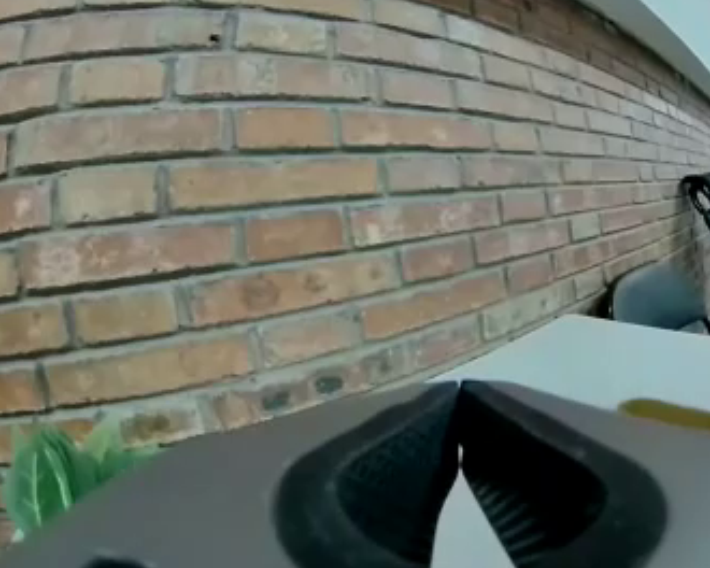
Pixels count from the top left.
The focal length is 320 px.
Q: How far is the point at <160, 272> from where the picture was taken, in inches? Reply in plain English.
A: Estimated at 12.6 inches.
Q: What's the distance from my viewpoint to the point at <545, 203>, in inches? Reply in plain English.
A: That's 18.6 inches.
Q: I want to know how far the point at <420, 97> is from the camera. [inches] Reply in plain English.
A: The point at <420, 97> sits about 14.9 inches away.
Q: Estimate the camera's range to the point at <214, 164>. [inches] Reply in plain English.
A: About 12.7 inches.
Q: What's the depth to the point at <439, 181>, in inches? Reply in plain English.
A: It's about 15.8 inches away.
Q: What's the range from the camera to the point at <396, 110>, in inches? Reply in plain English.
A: Close to 14.7 inches.
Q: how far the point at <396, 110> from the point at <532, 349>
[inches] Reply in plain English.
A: Roughly 15.4 inches in a straight line.
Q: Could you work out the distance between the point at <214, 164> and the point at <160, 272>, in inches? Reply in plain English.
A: approx 4.6 inches
